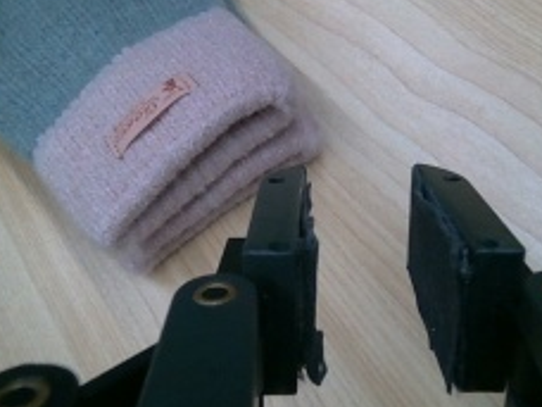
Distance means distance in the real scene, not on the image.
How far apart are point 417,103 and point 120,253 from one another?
11.0cm

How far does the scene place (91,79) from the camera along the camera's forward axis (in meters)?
0.188

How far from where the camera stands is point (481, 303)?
0.234 ft

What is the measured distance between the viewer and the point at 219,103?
15.1cm

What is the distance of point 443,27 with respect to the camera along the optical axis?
0.186m

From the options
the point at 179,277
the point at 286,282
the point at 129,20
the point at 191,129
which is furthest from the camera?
the point at 129,20

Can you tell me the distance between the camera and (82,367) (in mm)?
172

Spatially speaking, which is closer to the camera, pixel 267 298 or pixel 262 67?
pixel 267 298

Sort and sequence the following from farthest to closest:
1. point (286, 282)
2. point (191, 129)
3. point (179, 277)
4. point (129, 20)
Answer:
point (129, 20) > point (179, 277) > point (191, 129) > point (286, 282)

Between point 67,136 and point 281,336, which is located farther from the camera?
point 67,136

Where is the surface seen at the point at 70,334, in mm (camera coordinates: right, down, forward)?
(-65, 42, 177)

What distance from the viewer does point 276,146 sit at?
0.168 m

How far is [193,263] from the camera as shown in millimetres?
176

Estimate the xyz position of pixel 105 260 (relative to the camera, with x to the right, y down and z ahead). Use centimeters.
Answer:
(-5.6, 1.9, 18.4)

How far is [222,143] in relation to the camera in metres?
0.159

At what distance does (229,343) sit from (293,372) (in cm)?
1.9

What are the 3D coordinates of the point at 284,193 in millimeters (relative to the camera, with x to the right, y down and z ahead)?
(3, -2, 91)

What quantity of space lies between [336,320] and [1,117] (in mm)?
146

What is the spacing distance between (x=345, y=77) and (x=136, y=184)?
0.086m

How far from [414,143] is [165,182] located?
0.084 meters

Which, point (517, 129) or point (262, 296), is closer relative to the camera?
point (262, 296)

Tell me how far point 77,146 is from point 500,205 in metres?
0.134

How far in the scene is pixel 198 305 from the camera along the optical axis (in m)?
0.068
